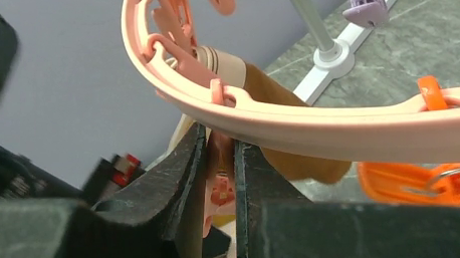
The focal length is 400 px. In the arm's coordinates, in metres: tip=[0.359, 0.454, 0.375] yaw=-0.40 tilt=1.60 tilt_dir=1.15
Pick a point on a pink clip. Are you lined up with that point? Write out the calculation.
Pink clip: at (221, 182)
Going straight down, the gripper lands at: (222, 133)
Offset right in the picture ≈ -0.008 m
Offset up in the picture ≈ -0.013 m
Picture right, in the arm's axes = (cos(yaw), sin(yaw)) = (cos(-0.40), sin(-0.40)) = (0.921, -0.389)
Picture up, in the arm's axes = (-sin(yaw), cos(yaw)) = (0.389, 0.921)
Move = offset right × picture right + offset up × picture up = -0.008 × (0.921, -0.389) + (-0.013) × (0.389, 0.921) = (-0.012, -0.009) m
Target = tip + move = (0.359, 0.454) + (-0.012, -0.009) = (0.347, 0.445) m
Length of the move = √((-0.012)² + (-0.009)²) = 0.015 m
Lined up (within 0.02 m)? 0.015 < 0.02, so yes
